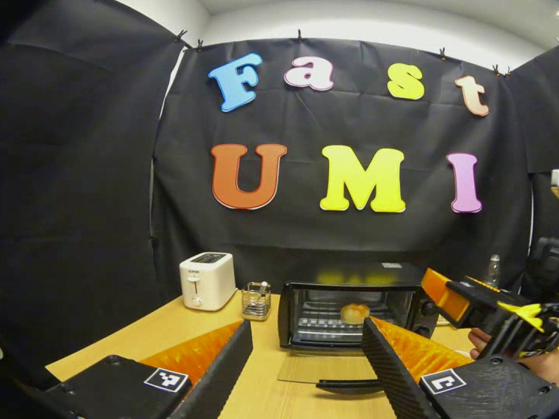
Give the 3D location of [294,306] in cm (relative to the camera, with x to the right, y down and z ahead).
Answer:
(2.3, 20.3, 42.3)

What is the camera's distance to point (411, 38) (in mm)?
833

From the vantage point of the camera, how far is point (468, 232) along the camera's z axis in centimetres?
73.5

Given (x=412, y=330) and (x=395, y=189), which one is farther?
(x=395, y=189)

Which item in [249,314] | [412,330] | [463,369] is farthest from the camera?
[249,314]

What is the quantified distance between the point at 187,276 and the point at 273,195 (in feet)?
1.42

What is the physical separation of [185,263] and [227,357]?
0.54m

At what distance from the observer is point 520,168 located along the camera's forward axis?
25.30 inches

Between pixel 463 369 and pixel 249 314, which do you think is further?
pixel 249 314

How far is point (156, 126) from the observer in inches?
34.14

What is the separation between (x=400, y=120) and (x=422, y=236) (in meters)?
0.51

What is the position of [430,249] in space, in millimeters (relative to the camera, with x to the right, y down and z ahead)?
(552, 170, 773)

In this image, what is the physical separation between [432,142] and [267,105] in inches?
26.28

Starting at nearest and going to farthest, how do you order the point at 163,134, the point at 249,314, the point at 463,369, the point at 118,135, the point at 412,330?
the point at 463,369 → the point at 412,330 → the point at 249,314 → the point at 118,135 → the point at 163,134

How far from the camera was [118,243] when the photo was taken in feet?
2.38

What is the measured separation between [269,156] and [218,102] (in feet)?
1.22

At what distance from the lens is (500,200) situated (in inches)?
27.03

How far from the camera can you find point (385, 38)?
853mm

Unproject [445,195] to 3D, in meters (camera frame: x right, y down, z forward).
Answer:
(0.614, -0.065, 0.768)

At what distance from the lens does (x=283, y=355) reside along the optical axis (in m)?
0.39

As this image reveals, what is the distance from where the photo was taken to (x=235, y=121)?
0.90 m

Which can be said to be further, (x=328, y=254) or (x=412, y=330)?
(x=328, y=254)

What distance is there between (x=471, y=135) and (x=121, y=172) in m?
1.38
